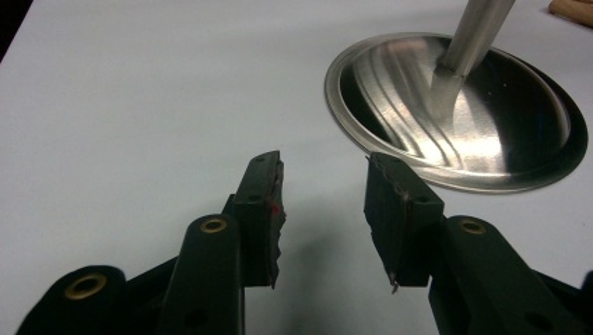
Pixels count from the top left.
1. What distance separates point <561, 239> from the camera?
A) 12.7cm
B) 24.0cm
A
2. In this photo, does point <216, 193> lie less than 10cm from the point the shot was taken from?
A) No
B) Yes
A
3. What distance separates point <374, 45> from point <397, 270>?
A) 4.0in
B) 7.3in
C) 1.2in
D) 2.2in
B
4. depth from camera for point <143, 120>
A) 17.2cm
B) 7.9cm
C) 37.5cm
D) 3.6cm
A
